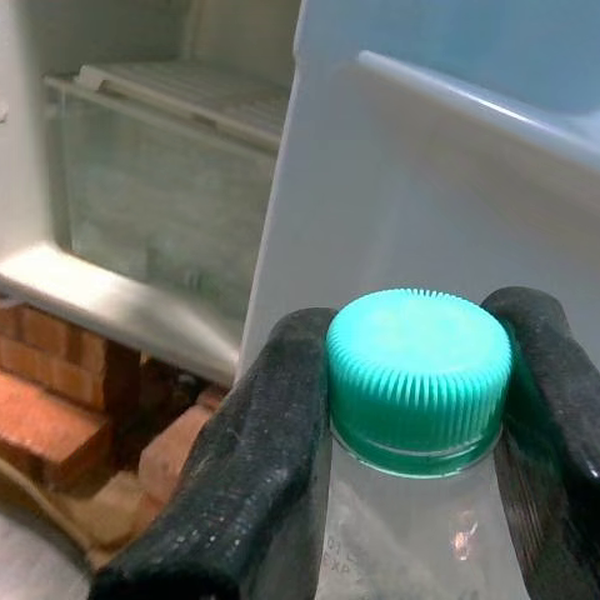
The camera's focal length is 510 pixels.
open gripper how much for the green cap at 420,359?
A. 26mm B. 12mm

A. 26mm

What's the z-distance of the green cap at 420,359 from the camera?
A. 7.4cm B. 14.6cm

A. 7.4cm

